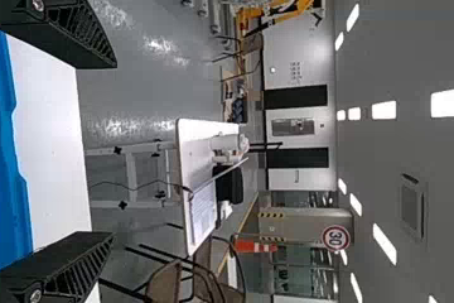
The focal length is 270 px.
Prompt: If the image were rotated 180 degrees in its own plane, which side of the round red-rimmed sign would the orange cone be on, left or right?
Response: right

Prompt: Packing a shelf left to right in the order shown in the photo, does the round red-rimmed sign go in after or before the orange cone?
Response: after

